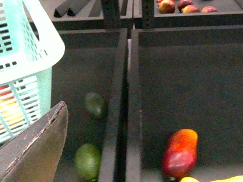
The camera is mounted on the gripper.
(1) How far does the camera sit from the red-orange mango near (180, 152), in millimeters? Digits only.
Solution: 483
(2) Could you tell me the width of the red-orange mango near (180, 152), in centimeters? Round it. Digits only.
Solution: 6
